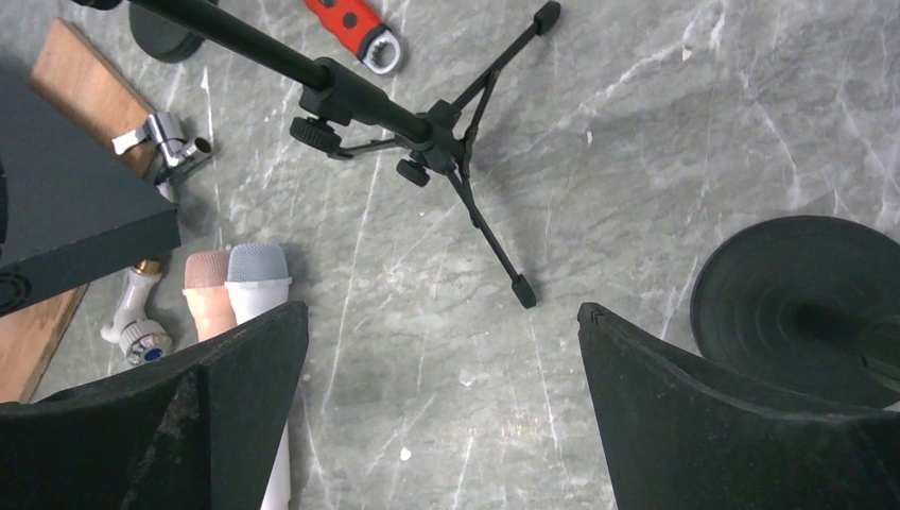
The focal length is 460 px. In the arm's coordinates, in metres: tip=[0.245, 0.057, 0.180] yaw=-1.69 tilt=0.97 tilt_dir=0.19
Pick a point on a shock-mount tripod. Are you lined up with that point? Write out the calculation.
Shock-mount tripod: at (342, 98)
Spot straight below the gripper: (556, 290)
Gap right in the image ≈ -0.053 m
Gap up in the image ≈ 0.083 m
Image right, in the arm's axes = (cos(yaw), sin(yaw)) = (cos(-1.69), sin(-1.69)) = (-0.119, -0.993)
Image up, in the arm's axes = (-sin(yaw), cos(yaw)) = (0.993, -0.119)
Move = gap right · image right + gap up · image up = -0.053 · (-0.119, -0.993) + 0.083 · (0.993, -0.119) = (0.089, 0.043) m
Target = tip + move = (0.245, 0.057) + (0.089, 0.043) = (0.334, 0.100) m
Distance to move = √(0.089² + 0.043²) = 0.099 m
Lined up (within 0.02 m)? 0.099 ≥ 0.02, so no
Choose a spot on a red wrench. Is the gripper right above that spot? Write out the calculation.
Red wrench: at (361, 26)
Spot straight below the gripper: (556, 290)
Gap right in the image ≈ -0.143 m
Gap up in the image ≈ 0.200 m
Image right, in the arm's axes = (cos(yaw), sin(yaw)) = (cos(-1.69), sin(-1.69)) = (-0.119, -0.993)
Image up, in the arm's axes = (-sin(yaw), cos(yaw)) = (0.993, -0.119)
Move = gap right · image right + gap up · image up = -0.143 · (-0.119, -0.993) + 0.200 · (0.993, -0.119) = (0.216, 0.118) m
Target = tip + move = (0.245, 0.057) + (0.216, 0.118) = (0.461, 0.175) m
Distance to move = √(0.216² + 0.118²) = 0.246 m
Lined up (within 0.02 m)? 0.246 ≥ 0.02, so no
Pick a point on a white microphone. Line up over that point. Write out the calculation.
White microphone: at (257, 282)
Spot straight below the gripper: (556, 290)
Gap right in the image ≈ -0.219 m
Gap up in the image ≈ 0.004 m
Image right, in the arm's axes = (cos(yaw), sin(yaw)) = (cos(-1.69), sin(-1.69)) = (-0.119, -0.993)
Image up, in the arm's axes = (-sin(yaw), cos(yaw)) = (0.993, -0.119)
Move = gap right · image right + gap up · image up = -0.219 · (-0.119, -0.993) + 0.004 · (0.993, -0.119) = (0.030, 0.217) m
Target = tip + move = (0.245, 0.057) + (0.030, 0.217) = (0.275, 0.274) m
Distance to move = √(0.030² + 0.217²) = 0.219 m
Lined up before moving (within 0.02 m)? 0.219 ≥ 0.02, so no
